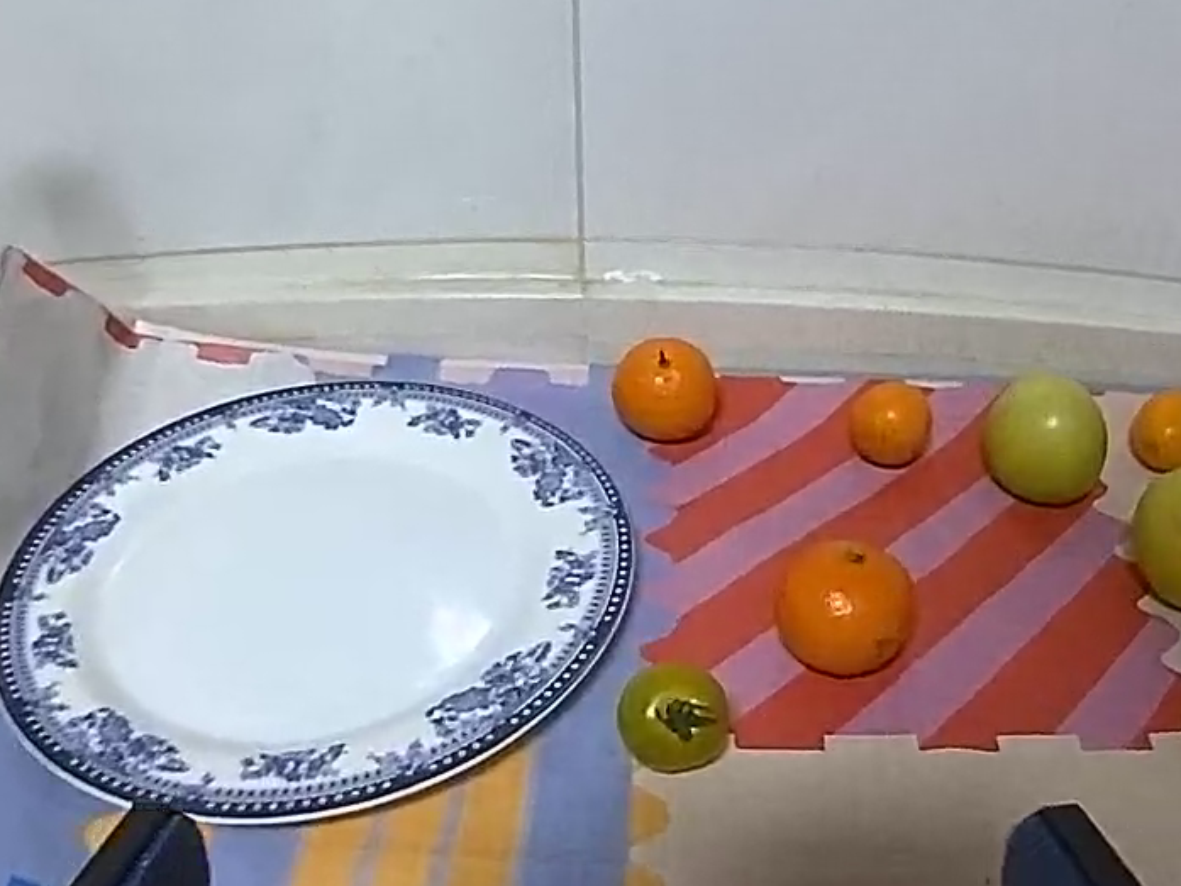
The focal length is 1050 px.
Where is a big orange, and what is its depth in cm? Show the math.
Pixel: (848, 602)
Edges: (776, 608), (914, 608)
Size in pixels = 914 - 776 = 138 px
Real size ≈ 4.1 cm
Distance = focal length × real size / size in pixels = 1050 × 4.1 / 138 = 31.2 cm
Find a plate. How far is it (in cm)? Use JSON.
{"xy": [310, 602], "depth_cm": 33.6}
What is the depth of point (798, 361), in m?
0.432
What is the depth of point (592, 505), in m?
0.360
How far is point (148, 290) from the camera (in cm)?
43.9
